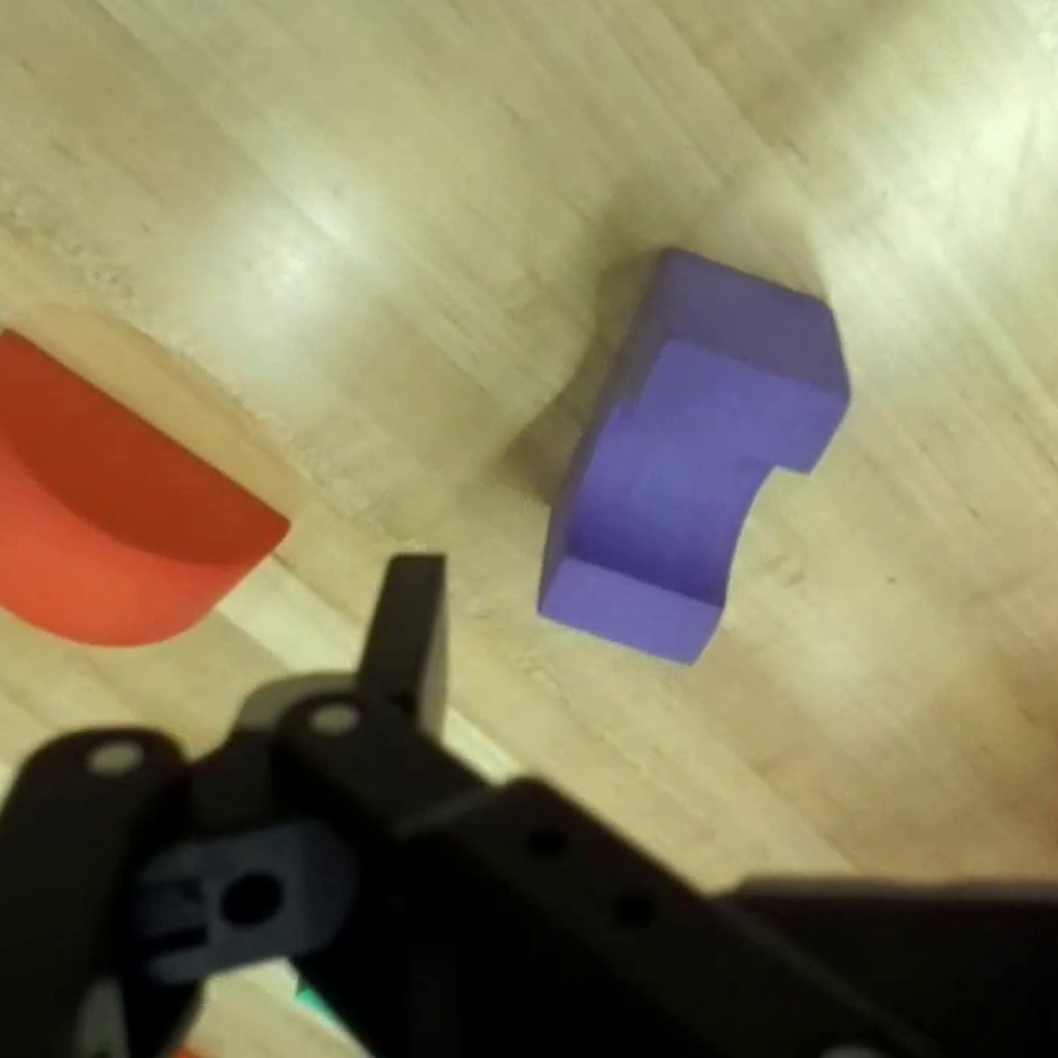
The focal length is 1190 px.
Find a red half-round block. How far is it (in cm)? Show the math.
Position in the image: (88, 537)
Endpoints: (16, 615), (148, 424)
Apparent size = sqrt((148 - 16)^2 + (615 - 424)^2) = 232 px
Physical size ≈ 5.2 cm
Depth = focal length * physical size / apparent size = 1190 * 5.2 / 232 = 26.7 cm
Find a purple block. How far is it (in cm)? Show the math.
Position in the image: (658, 495)
Endpoints: (620, 643), (774, 284)
Apparent size = sqrt((774 - 620)^2 + (643 - 284)^2) = 391 px
Physical size ≈ 8.1 cm
Depth = focal length * physical size / apparent size = 1190 * 8.1 / 391 = 24.7 cm
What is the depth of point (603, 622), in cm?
25.0
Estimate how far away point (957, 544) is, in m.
0.282
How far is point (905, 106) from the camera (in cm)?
22.4
